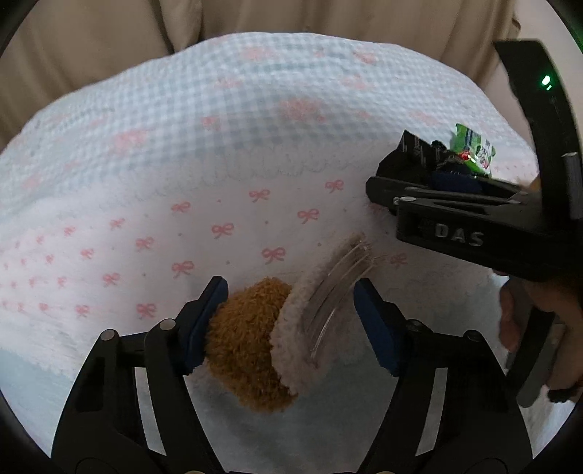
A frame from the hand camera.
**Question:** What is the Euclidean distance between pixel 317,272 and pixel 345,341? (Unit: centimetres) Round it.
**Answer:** Looks like 5 cm.

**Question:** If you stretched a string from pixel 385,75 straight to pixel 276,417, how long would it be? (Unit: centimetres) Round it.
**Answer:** 46 cm

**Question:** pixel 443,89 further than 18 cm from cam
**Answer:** yes

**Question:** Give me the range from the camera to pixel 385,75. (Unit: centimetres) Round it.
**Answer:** About 30 cm.

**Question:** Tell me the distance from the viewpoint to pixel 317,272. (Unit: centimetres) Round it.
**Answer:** I'd estimate 10 cm.

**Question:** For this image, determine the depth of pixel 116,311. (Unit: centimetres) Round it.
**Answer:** Looks like 11 cm.

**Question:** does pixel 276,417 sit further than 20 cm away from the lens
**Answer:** no

